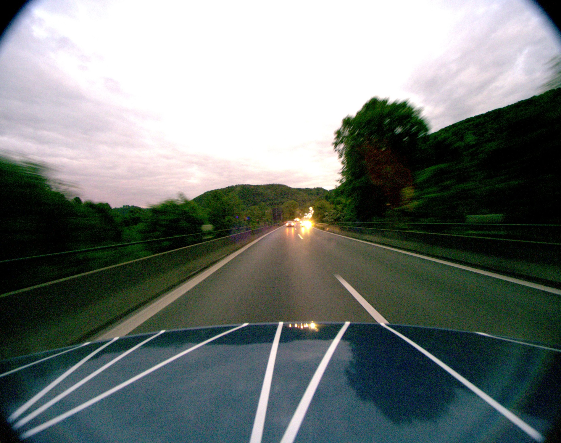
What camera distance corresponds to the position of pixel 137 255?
11.3m

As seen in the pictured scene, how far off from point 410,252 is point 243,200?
6074 centimetres

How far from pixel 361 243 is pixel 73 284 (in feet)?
52.2

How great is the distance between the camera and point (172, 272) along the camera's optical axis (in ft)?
16.7

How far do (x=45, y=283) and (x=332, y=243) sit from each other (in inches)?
524

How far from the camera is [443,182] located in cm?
1215

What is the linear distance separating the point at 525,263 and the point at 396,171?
20865mm

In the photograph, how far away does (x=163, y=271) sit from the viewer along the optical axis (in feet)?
15.7

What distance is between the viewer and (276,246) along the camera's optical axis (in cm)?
1274

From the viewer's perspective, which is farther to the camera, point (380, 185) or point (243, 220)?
point (243, 220)

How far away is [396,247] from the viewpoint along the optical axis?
9787mm

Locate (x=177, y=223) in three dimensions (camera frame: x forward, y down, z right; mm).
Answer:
(15923, 1, -8408)

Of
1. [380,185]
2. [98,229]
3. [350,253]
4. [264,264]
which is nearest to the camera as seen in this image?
[264,264]

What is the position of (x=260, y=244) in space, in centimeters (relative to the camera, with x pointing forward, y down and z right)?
(1444, 150, -158)

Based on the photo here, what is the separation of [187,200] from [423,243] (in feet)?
55.9

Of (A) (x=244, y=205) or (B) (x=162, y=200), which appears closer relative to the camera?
(B) (x=162, y=200)

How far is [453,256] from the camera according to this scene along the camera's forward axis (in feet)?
21.4

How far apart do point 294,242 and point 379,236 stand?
6.00 metres

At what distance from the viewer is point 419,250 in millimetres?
8094

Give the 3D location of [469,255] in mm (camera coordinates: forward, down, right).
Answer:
(6023, 963, 5732)

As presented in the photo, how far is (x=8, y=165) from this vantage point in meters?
8.11

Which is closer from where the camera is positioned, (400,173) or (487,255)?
(487,255)

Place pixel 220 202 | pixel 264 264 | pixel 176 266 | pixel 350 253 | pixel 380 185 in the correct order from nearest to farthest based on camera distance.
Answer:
1. pixel 176 266
2. pixel 264 264
3. pixel 350 253
4. pixel 380 185
5. pixel 220 202
